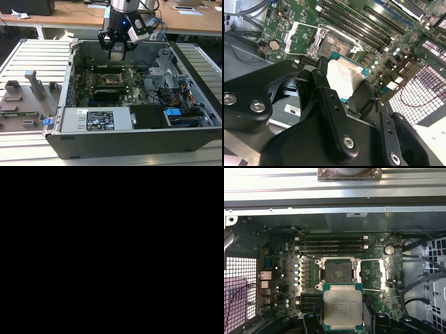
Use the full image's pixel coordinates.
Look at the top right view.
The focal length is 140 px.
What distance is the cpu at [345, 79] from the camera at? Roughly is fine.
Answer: 6 in.
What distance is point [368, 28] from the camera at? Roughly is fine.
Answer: 10 in.
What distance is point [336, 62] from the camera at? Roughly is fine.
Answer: 5 in.
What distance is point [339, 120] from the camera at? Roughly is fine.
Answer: 3 in.
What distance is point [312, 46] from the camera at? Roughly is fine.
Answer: 11 in.
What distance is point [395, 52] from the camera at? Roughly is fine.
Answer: 11 in.
